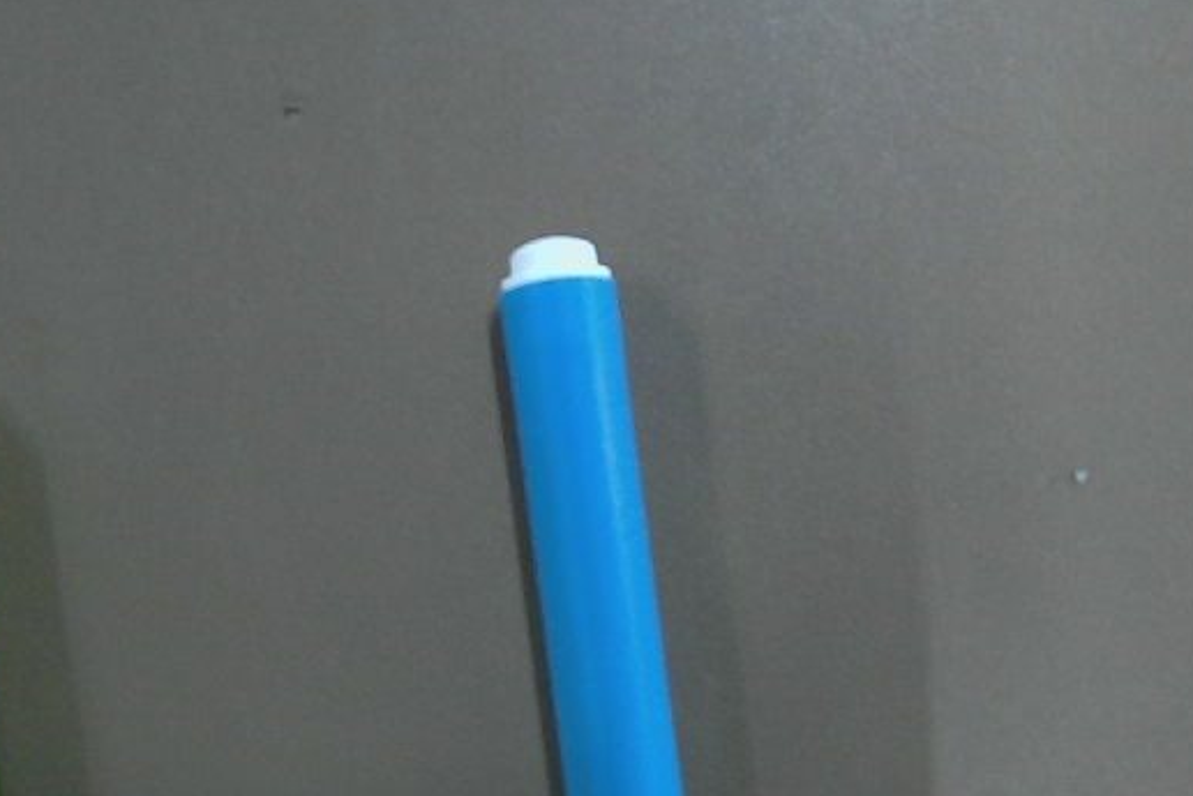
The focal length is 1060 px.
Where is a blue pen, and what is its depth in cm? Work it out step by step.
Pixel: (559, 298)
Opposite edges: (541, 602), (653, 587)
Apparent span = √((653 - 541)² + (602 - 587)²) = 113 px
Actual span ≈ 1.5 cm
Distance = focal length × actual span / apparent span = 1060 × 1.5 / 113 = 14.1 cm
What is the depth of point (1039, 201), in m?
0.15
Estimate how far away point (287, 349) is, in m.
0.15
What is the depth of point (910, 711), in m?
0.15
